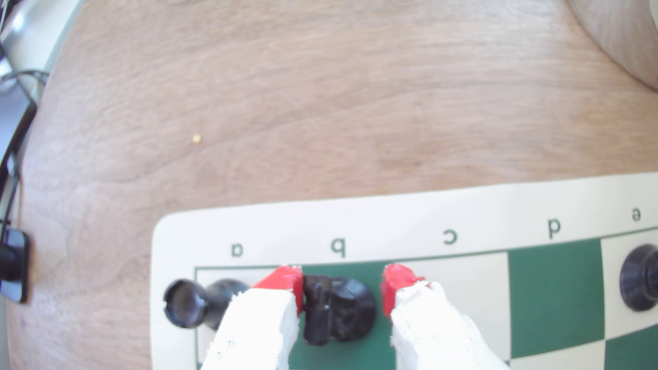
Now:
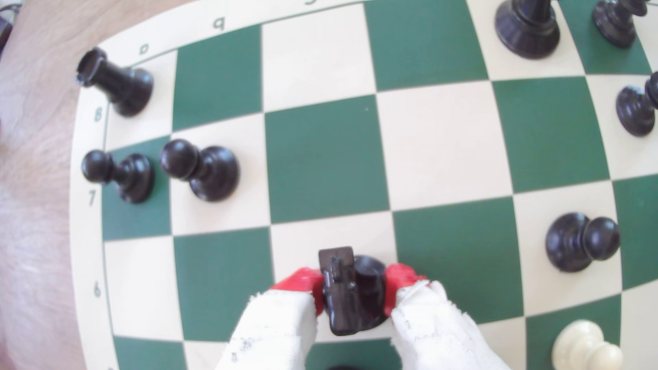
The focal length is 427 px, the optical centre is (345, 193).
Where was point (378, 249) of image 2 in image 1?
out of view
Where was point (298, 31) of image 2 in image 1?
[438, 281]
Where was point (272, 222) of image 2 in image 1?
out of view
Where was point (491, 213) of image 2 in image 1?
out of view
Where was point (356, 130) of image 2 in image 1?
out of view
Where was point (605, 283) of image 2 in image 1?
out of view
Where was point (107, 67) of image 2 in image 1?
[210, 309]
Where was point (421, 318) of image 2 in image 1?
on the gripper
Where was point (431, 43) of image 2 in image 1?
[565, 304]
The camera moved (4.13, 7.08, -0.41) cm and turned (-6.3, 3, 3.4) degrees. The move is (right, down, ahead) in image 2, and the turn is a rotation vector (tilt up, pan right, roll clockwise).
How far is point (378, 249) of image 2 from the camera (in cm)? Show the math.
Match in image 1: out of view, so can't triangulate
Estimated depth ~ 12.5 cm
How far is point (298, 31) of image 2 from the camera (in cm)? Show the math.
Match in image 1: (438, 281)
Lens distortion: too large to triangulate
Estimated depth ~ 14.2 cm
